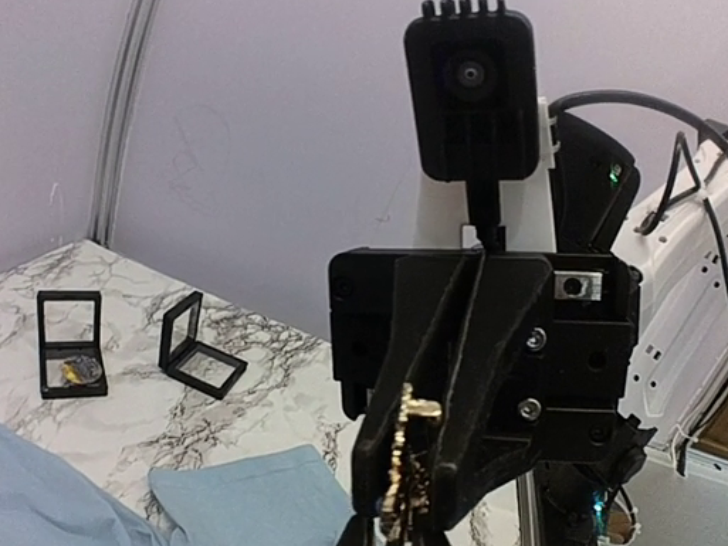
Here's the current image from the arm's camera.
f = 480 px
- Of the spot at (379, 21) and the spot at (189, 128), is the latter farther from the camera?
- yes
- Of the spot at (417, 470) and the spot at (54, 200), is the latter farther from the camera?
- yes
- Of the spot at (419, 335) and the spot at (205, 497), is the latter farther from the camera?
- yes
- How far away from the viewer does the spot at (260, 507) sit in millimetres? A rough figure will do. Answer in a sentence.
- The camera is separated from the spot at (260, 507) by 363 mm.
- how far between the spot at (260, 507) and the spot at (417, 470)
(Unit: millimetres) A rough figure will do. Answer in a sentence.
- Going straight from the spot at (260, 507) to the spot at (417, 470) covers 339 mm.
